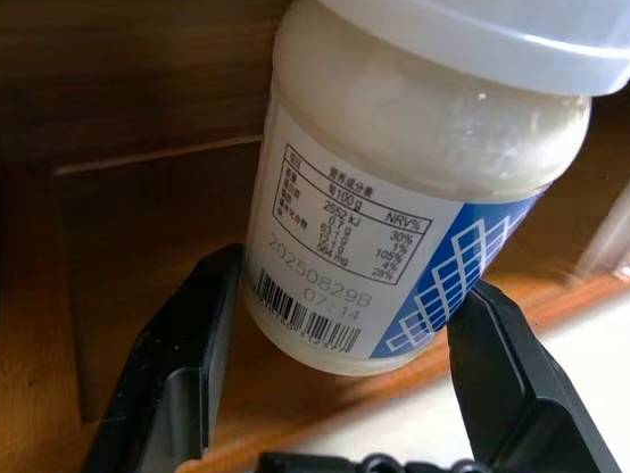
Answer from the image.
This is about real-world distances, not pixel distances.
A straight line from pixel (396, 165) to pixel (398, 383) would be 3 in long.
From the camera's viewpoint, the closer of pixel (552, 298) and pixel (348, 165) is pixel (348, 165).
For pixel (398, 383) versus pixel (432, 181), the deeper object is pixel (398, 383).
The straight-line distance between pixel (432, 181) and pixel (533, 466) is 2 in.
